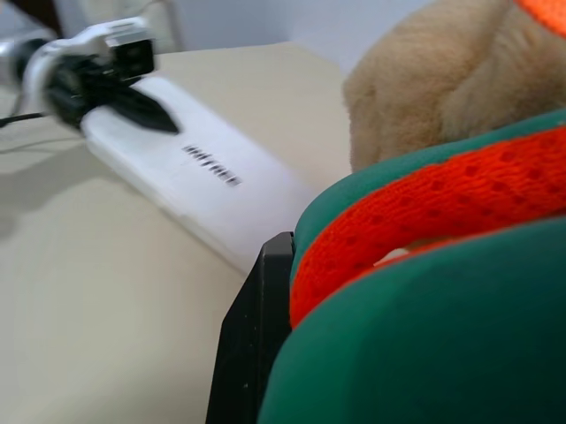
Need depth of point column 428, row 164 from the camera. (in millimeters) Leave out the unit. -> 66
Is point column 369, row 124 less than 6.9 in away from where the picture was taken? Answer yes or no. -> yes
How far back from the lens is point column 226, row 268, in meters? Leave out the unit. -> 0.276
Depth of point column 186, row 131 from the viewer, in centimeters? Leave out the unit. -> 28.8
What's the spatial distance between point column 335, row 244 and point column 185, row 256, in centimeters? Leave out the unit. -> 23.0
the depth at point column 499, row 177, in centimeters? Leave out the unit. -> 6.4
